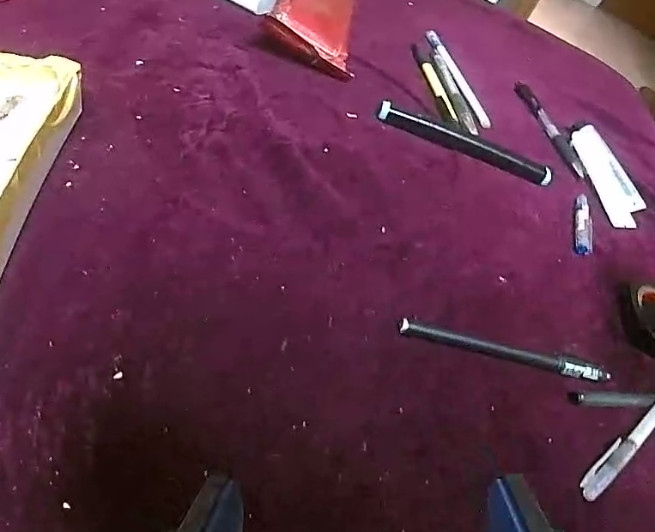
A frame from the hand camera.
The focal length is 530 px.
How much distance separates the camera from the spot at (346, 183)?
a: 21 cm
b: 80 cm
c: 33 cm
d: 51 cm

c

Which one is closer to the lens, the spot at (466, 87) or the spot at (646, 31), in this image?
a: the spot at (646, 31)
b: the spot at (466, 87)

b

farther from camera: the spot at (42, 375) or the spot at (336, 158)?
a: the spot at (42, 375)
b: the spot at (336, 158)

b

distance from camera to the spot at (123, 426)?
a: 20 cm
b: 7 cm
c: 12 cm
d: 4 cm

a

The spot at (546, 263) is how far from the camera?
a: 34 cm
b: 17 cm

a

